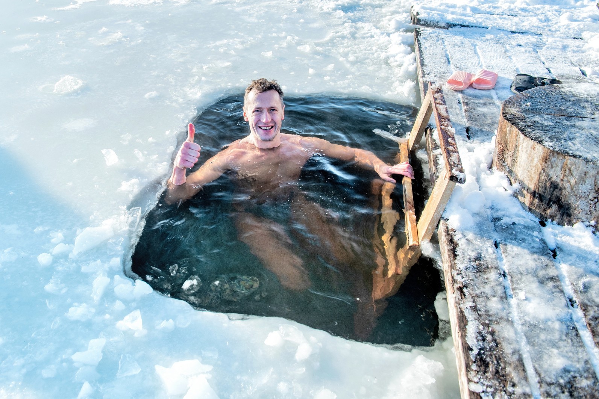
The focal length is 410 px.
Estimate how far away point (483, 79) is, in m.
3.775
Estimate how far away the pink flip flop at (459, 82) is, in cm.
380.7
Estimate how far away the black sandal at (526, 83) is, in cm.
373.4
